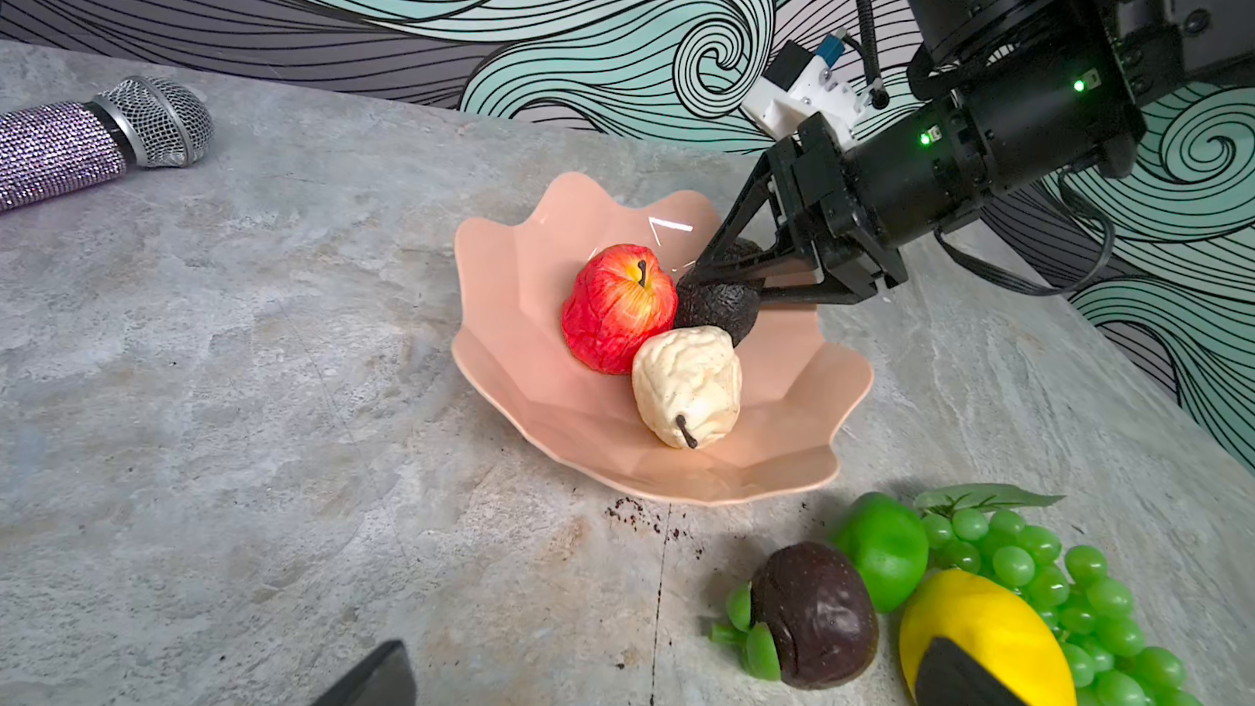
A grasp on the dark round fruit near (812, 601) requires a jaw opening of about 0.045 m.
The apple is at a depth of 0.298 m.
From where the picture was taken, the dark avocado near (709, 303) is about 0.325 m away.
